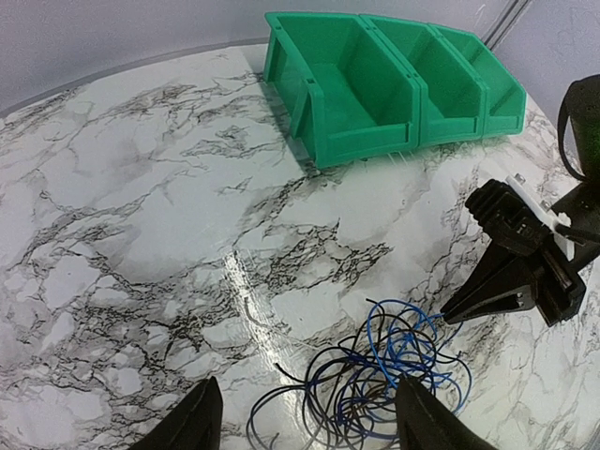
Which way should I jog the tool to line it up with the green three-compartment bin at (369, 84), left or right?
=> right
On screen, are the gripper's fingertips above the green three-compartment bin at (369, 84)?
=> No
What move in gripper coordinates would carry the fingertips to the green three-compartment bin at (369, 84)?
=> Right by 7.3 centimeters; up by 10.2 centimeters; forward by 31.8 centimeters
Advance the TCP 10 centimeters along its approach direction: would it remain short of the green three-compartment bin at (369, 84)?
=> Yes
